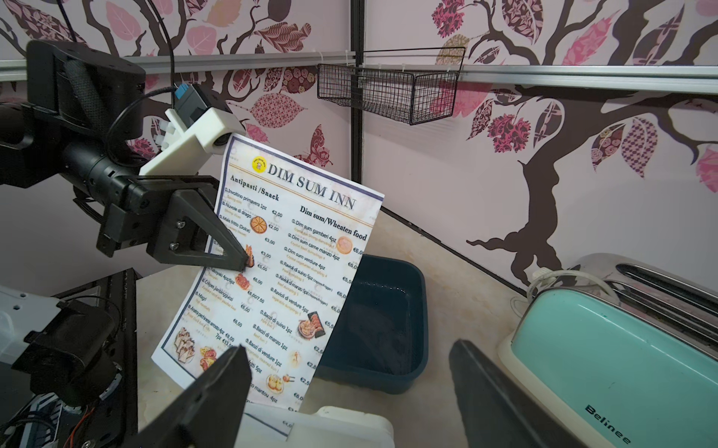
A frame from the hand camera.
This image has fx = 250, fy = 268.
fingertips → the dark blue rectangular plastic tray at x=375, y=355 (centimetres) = 40.4
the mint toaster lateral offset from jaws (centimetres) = right 31.8
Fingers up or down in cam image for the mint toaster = down
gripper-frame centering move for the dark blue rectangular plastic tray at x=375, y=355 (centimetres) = right 4.3, down 32.4
